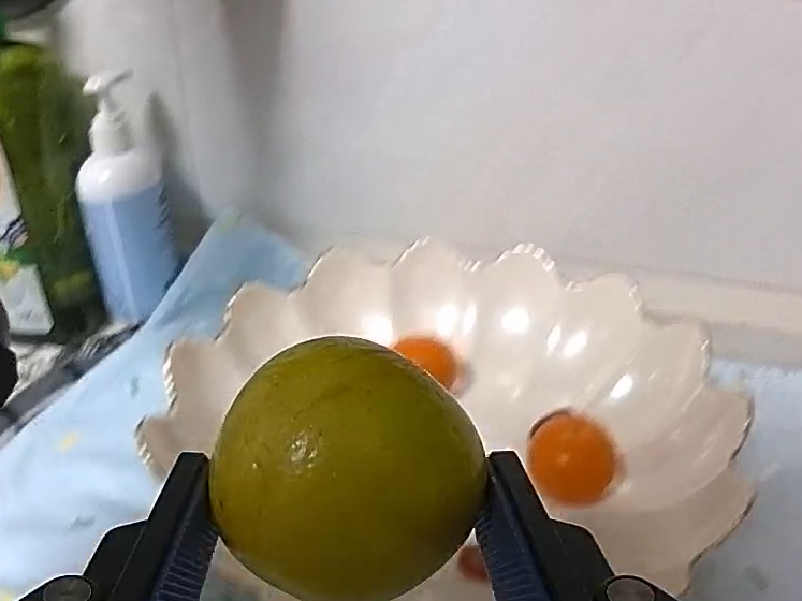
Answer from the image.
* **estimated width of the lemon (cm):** 4.5
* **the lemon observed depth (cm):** 9.7
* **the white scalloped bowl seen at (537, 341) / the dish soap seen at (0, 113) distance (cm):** 36.3
